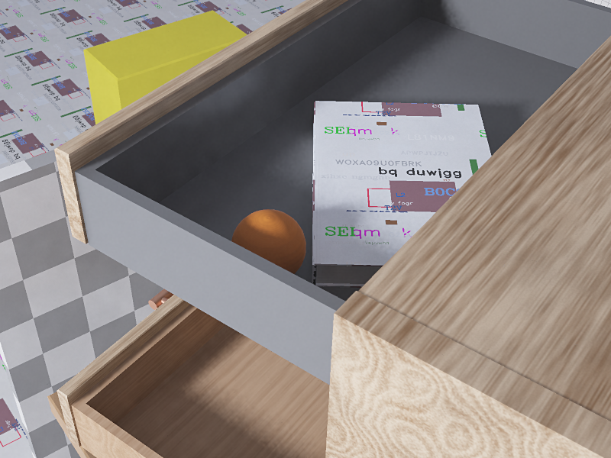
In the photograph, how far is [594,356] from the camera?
1.145 feet

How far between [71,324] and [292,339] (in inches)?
24.67

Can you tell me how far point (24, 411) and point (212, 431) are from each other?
40.6 cm

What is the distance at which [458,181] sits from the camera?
0.545 meters

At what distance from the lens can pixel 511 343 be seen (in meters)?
0.353

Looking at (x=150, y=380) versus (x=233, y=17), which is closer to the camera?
(x=150, y=380)

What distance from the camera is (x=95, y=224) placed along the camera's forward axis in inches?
19.91

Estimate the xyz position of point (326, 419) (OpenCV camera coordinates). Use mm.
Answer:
(18, 165, 744)

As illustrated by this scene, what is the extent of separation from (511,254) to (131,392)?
1.439ft

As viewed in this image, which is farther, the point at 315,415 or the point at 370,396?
the point at 315,415

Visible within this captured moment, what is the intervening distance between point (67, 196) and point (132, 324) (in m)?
0.589

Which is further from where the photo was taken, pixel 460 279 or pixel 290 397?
pixel 290 397

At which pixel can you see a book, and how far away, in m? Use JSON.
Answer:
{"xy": [384, 179], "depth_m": 0.546}

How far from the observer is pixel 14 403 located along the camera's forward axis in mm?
1799

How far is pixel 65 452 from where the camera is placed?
3.697 feet

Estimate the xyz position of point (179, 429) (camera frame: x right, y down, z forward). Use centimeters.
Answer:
(-10.8, 17.1, 73.3)

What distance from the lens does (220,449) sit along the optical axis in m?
0.718

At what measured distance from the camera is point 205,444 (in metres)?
0.722
